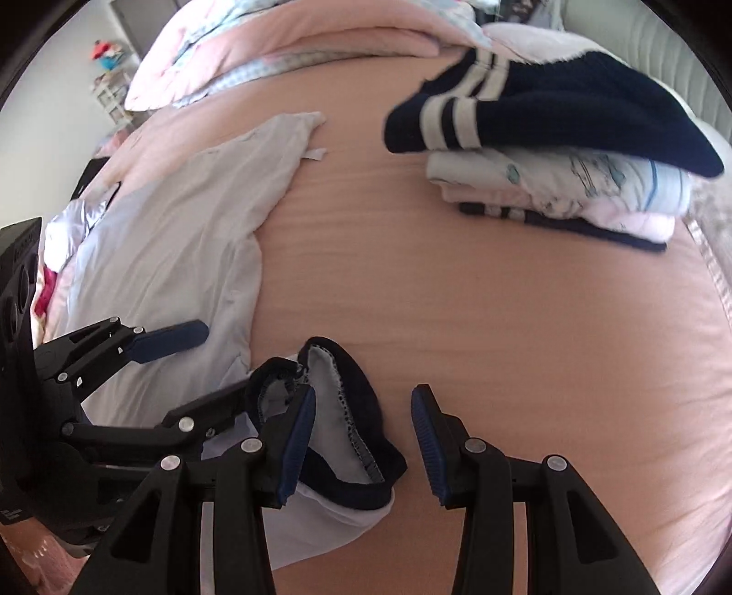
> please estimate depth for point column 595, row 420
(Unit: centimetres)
Estimated at 10.6 centimetres.
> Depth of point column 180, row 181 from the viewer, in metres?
Maybe 0.287 metres.
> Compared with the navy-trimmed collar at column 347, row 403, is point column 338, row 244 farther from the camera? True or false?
True.
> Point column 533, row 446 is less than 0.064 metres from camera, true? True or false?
False.
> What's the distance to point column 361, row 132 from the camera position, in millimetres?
Close to 247 millimetres.
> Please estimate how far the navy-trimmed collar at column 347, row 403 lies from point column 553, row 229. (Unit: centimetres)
Around 17.7 centimetres.
